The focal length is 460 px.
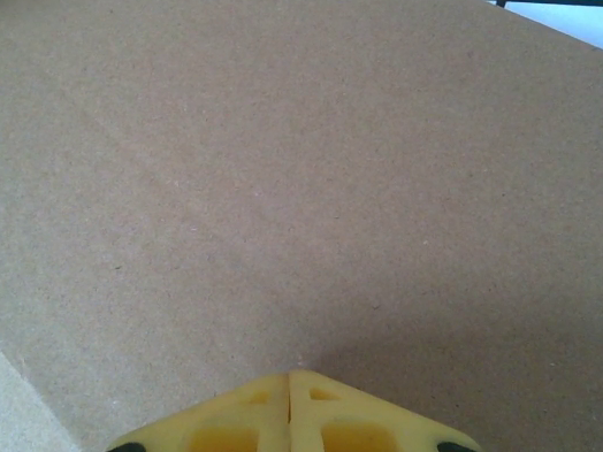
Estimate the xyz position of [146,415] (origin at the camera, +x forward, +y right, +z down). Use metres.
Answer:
(0.129, -0.045, 0.055)

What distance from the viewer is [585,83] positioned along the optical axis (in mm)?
177

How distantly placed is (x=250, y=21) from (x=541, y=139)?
134 mm

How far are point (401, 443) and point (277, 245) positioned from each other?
0.09m

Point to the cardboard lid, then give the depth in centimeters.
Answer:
[259, 155], 17.1 centimeters

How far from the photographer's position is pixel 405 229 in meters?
0.15

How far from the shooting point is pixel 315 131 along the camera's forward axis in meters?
0.18

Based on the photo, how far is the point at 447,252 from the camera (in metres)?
0.15

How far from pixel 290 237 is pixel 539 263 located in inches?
3.11

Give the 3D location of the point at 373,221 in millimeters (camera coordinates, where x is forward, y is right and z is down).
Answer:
(155, 24, -2)

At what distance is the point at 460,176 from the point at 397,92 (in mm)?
45

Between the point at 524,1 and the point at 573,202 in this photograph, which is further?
the point at 524,1

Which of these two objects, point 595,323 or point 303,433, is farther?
point 595,323

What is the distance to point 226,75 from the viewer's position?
7.59 inches

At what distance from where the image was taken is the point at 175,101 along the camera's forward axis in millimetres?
188

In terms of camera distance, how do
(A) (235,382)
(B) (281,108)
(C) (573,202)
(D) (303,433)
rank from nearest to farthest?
(D) (303,433) < (A) (235,382) < (C) (573,202) < (B) (281,108)

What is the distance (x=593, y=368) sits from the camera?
12.8cm

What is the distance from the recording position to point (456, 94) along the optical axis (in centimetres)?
18.1
